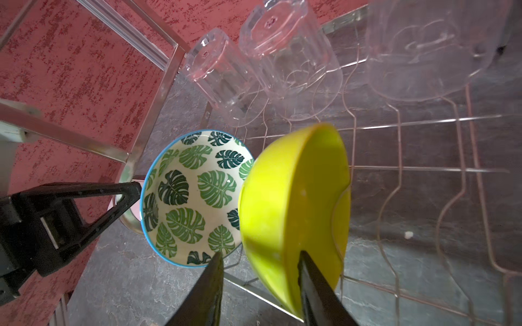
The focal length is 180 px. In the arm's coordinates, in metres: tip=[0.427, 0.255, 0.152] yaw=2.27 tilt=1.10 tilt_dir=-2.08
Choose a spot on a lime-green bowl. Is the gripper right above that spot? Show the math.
Lime-green bowl: at (283, 203)
Going straight down, the gripper lands at: (255, 263)
Offset right in the picture ~ 0.024 m
Offset up in the picture ~ 0.023 m
Picture right, in the arm's axes = (cos(yaw), sin(yaw)) = (cos(2.27), sin(2.27)) = (-0.644, 0.765)
Picture up, in the arm's axes = (-sin(yaw), cos(yaw)) = (-0.765, -0.644)
Move = offset right * picture right + offset up * picture up = 0.024 * (-0.644, 0.765) + 0.023 * (-0.765, -0.644) = (-0.033, 0.004) m
Target = tip + move = (0.427, 0.255) + (-0.033, 0.004) = (0.394, 0.259) m
Distance to move = sqrt((-0.033)**2 + 0.004**2) = 0.033 m
Lined up (within 0.02 m)? 0.033 >= 0.02, so no
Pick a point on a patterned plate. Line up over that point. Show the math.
Patterned plate: at (198, 172)
Going straight down, the gripper lands at: (255, 263)
Offset right in the picture ~ -0.092 m
Offset up in the picture ~ 0.082 m
Picture right, in the arm's axes = (cos(yaw), sin(yaw)) = (cos(2.27), sin(2.27)) = (-0.644, 0.765)
Picture up, in the arm's axes = (-sin(yaw), cos(yaw)) = (-0.765, -0.644)
Move = offset right * picture right + offset up * picture up = -0.092 * (-0.644, 0.765) + 0.082 * (-0.765, -0.644) = (-0.003, -0.123) m
Target = tip + move = (0.427, 0.255) + (-0.003, -0.123) = (0.424, 0.132) m
Distance to move = sqrt((-0.003)**2 + (-0.123)**2) = 0.123 m
Lined up before the move (within 0.02 m)? 0.123 >= 0.02, so no
